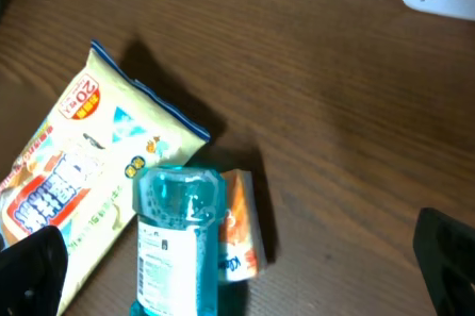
(1) Which direction and how far sideways to align the fingertips with the teal mouthwash bottle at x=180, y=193 (cm)? Answer in JSON. Count right as positive.
Solution: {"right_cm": -3.4}
(2) Should the TCP slide left or right to align with the snack packet at x=113, y=131? Answer in JSON.
Solution: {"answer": "left"}
(3) How far in front of the end effector tip, along its axis, is the teal mouthwash bottle (cm)? Answer in JSON.
Solution: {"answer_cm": 11.8}
